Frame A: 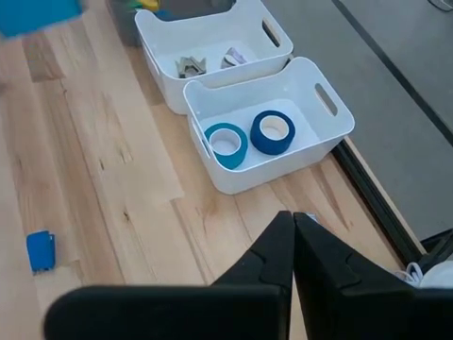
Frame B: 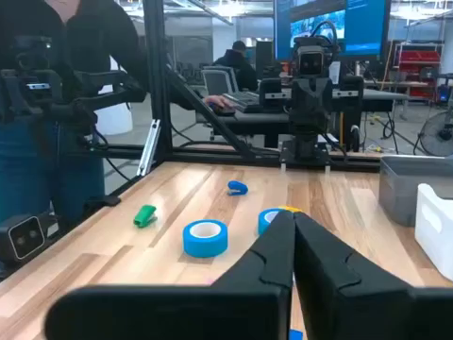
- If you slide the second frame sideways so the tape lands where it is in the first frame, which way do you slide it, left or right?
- right
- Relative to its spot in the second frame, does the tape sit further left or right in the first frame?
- right
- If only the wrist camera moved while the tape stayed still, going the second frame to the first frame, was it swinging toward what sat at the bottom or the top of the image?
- the bottom
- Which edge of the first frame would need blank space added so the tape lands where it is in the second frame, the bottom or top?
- top
